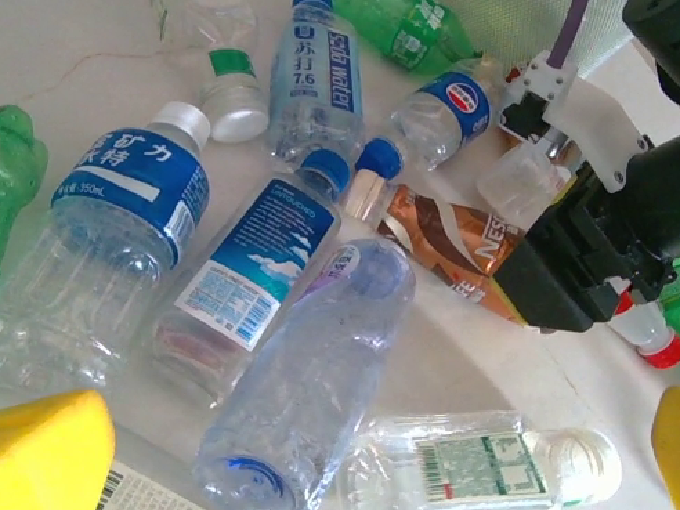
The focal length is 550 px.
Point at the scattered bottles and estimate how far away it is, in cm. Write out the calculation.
Pixel: (123, 230)
Endpoints: (16, 392), (180, 143)
Size in pixels = sqrt((180 - 16)^2 + (392 - 143)^2) = 298 px
Actual size ≈ 12.9 cm
Distance from the camera = focal length * actual size / size in pixels = 550 * 12.9 / 298 = 23.8 cm
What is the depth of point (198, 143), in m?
0.30
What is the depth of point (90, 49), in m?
0.35
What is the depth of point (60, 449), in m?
0.08
